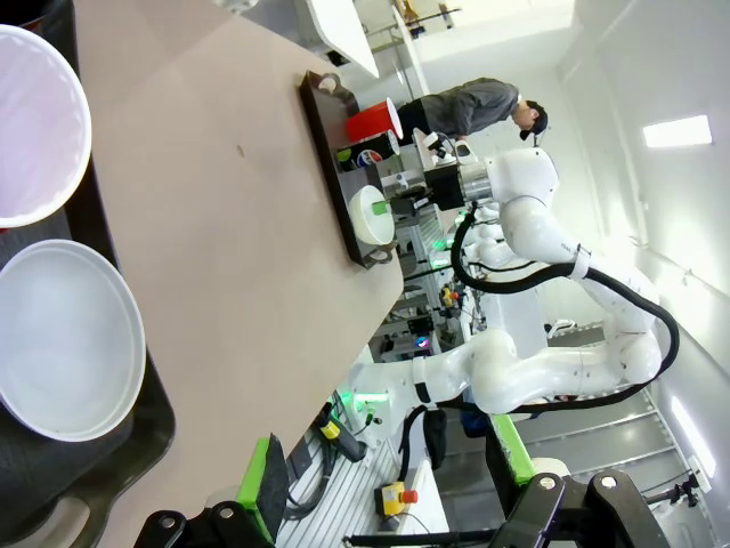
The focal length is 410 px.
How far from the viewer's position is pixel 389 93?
3519 mm

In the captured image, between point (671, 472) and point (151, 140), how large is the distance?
434.1 centimetres

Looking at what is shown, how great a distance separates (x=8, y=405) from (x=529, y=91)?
4.469 m

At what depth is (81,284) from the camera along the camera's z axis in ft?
0.811

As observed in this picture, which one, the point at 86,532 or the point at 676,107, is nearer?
the point at 86,532

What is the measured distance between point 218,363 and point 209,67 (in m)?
0.373

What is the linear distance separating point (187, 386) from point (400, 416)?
73.5 cm

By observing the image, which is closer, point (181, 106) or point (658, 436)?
point (181, 106)

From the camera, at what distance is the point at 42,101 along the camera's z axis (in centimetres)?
16.2

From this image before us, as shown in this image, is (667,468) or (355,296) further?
(667,468)

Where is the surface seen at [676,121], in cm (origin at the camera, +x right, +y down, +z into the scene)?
(242.8, -121.9, 227.9)

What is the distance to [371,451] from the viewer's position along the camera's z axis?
103.5 centimetres

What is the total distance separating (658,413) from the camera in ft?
10.514

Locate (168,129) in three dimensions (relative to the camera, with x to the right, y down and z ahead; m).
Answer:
(-0.201, -0.164, 0.392)

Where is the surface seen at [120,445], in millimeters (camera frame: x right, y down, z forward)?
(-182, 126, 268)

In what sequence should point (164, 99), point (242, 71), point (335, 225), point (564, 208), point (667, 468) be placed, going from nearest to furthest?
1. point (164, 99)
2. point (242, 71)
3. point (335, 225)
4. point (667, 468)
5. point (564, 208)

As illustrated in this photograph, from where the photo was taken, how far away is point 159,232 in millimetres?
366

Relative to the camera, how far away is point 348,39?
1169 millimetres

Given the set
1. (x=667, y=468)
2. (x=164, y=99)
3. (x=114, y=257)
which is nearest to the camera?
(x=114, y=257)

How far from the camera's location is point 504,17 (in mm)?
3209

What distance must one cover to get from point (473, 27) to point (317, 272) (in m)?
3.770

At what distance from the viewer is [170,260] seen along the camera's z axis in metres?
0.373

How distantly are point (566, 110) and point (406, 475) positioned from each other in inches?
155.31
